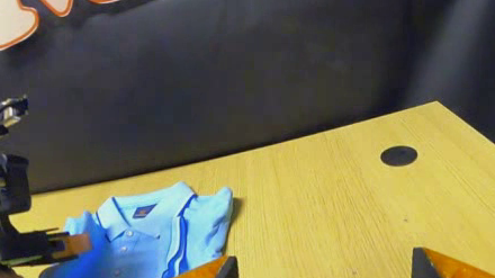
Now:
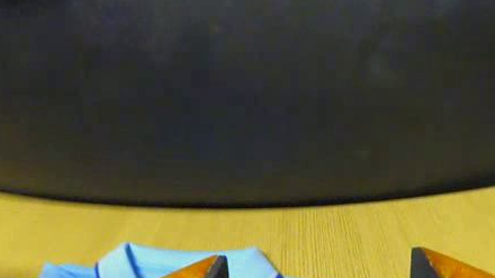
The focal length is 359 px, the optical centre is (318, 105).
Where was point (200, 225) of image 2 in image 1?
[154, 179]
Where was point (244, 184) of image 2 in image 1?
[175, 148]
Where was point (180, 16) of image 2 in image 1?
[114, 59]
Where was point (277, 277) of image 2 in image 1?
[192, 196]
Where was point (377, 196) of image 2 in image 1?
[258, 143]
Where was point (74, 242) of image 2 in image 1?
[82, 204]
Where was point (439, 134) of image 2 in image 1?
[283, 97]
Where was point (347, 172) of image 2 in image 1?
[232, 130]
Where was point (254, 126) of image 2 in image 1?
[169, 111]
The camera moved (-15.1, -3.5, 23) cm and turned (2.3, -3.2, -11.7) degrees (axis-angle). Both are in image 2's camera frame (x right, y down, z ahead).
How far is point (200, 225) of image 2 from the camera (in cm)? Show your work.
In image 1: (154, 179)
Lens distortion: too large to triangulate
Estimated depth ≈ 34.6 cm
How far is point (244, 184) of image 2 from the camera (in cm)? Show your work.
In image 1: (175, 148)
Lens distortion: too large to triangulate
Estimated depth ≈ 35.9 cm
